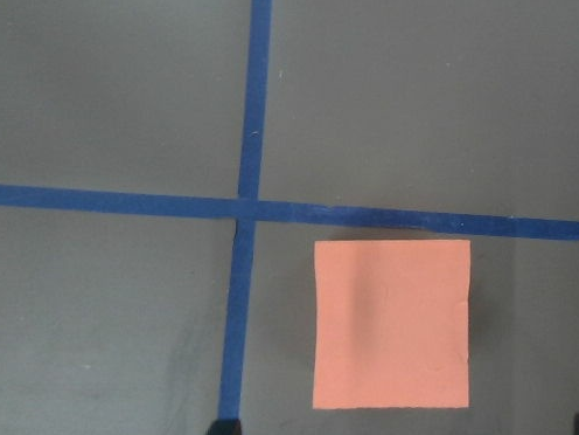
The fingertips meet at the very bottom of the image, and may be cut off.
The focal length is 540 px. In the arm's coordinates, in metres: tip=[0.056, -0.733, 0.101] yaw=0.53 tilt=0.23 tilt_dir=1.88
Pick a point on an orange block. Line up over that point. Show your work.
Orange block: at (391, 343)
Spot straight below the gripper: (392, 403)
Gap right in the image ≈ 0.000 m
Gap up in the image ≈ 0.022 m
Image right, in the arm's axes = (cos(yaw), sin(yaw)) = (cos(0.53), sin(0.53)) = (0.863, 0.506)
Image up, in the arm's axes = (-sin(yaw), cos(yaw)) = (-0.506, 0.863)
Move = gap right × image right + gap up × image up = 0.000 × (0.863, 0.506) + 0.022 × (-0.506, 0.863) = (-0.011, 0.019) m
Target = tip + move = (0.056, -0.733) + (-0.011, 0.019) = (0.045, -0.714) m
Length of the move = √((-0.011)² + 0.019²) = 0.022 m
Lined up before moving (within 0.02 m)? 0.022 ≥ 0.02, so no
